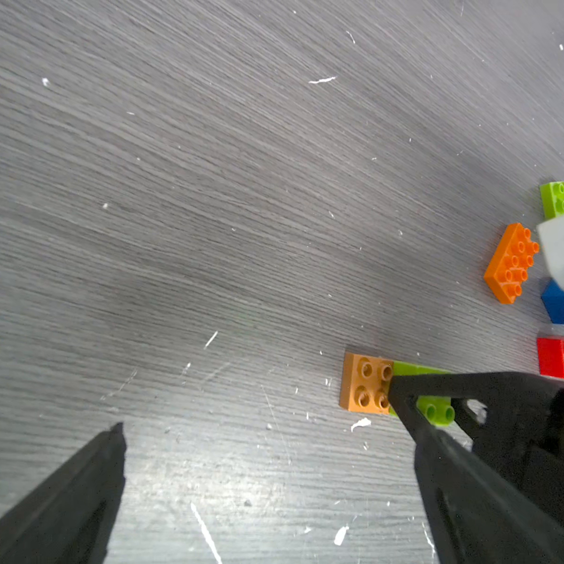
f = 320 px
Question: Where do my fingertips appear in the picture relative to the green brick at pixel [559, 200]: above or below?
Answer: The fingertips appear below the green brick at pixel [559, 200] in the picture.

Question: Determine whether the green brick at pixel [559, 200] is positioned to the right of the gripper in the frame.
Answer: yes

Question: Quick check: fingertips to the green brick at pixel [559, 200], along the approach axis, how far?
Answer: 24.5cm more.

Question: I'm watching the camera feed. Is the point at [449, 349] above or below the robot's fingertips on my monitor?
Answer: The point at [449, 349] appears above the robot's fingertips in the photo.

